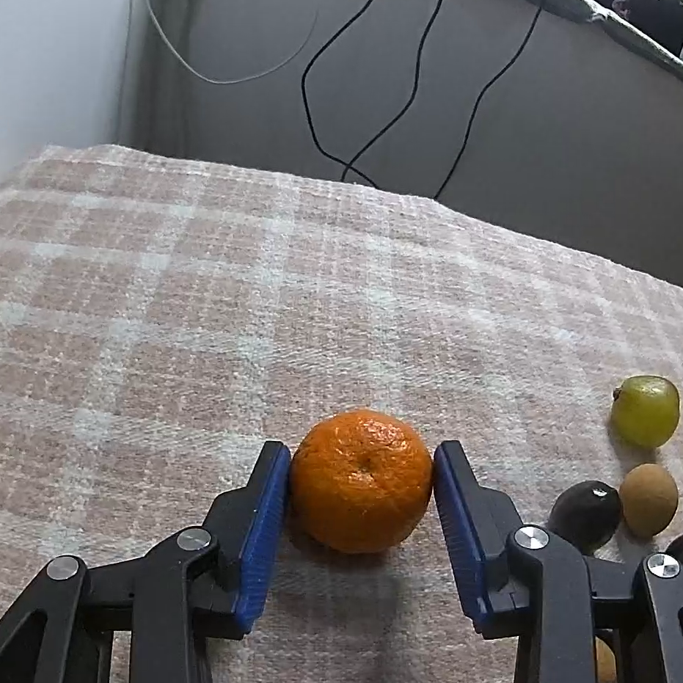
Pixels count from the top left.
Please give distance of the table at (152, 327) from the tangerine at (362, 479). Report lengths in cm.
9.5 cm.

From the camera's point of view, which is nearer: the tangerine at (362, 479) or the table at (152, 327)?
The tangerine.

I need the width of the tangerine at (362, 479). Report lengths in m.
0.036 m.

